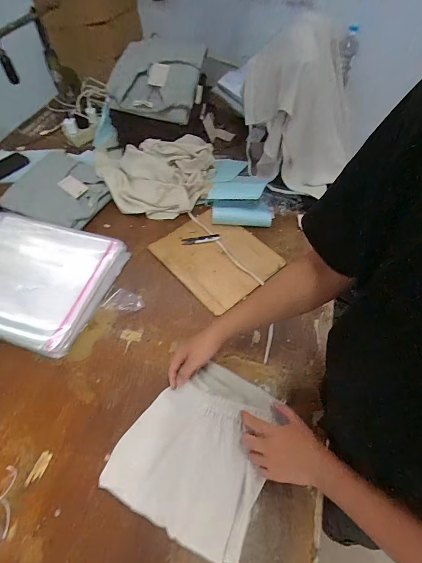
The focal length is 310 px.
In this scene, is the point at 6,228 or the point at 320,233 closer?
the point at 320,233

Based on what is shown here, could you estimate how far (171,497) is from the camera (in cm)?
49.8

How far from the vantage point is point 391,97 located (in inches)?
40.96

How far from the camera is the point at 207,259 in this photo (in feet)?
2.638

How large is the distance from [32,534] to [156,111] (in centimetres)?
101.0

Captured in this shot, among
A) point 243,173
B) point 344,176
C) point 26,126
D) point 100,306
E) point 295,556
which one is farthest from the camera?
point 26,126

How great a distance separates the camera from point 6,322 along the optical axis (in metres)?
0.642

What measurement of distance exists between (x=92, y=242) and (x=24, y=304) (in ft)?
0.709

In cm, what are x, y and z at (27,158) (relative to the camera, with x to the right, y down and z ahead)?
(-60.3, -40.6, 101.5)

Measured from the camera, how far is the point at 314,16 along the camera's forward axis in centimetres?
85.3

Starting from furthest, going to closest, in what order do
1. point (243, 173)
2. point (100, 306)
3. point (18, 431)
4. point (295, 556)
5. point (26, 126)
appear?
point (26, 126) > point (243, 173) > point (100, 306) > point (18, 431) > point (295, 556)

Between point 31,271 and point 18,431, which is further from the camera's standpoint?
point 31,271

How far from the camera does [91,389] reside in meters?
0.610

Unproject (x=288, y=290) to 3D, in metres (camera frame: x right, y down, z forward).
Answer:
(0.127, 0.014, 0.499)

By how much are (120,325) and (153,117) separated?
0.652 metres

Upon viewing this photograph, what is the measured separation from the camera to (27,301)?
669 millimetres

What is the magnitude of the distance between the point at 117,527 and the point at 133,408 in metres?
0.183

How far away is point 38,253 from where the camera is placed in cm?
75.1

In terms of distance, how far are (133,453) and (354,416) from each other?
37.4cm

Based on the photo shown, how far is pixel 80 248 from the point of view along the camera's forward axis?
0.761 metres

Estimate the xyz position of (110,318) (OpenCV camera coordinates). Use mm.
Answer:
(-229, 85, 700)

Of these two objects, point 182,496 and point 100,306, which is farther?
point 100,306

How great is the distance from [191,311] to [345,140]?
2.638ft
